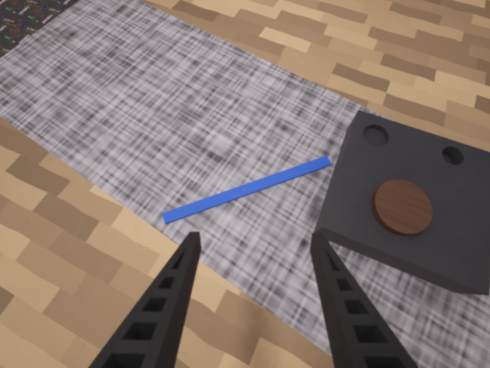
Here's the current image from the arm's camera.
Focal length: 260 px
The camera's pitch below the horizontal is 70 deg.
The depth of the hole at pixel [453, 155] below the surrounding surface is 0.015 m.
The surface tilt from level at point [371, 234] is 0 deg.
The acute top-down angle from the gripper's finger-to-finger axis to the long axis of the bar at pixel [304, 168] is 21 deg.
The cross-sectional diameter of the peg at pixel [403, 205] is 0.045 m.
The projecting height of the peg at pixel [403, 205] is 0.009 m.
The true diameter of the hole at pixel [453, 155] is 0.019 m.
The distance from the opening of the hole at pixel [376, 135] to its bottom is 0.007 m.
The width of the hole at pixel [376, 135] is 0.024 m.
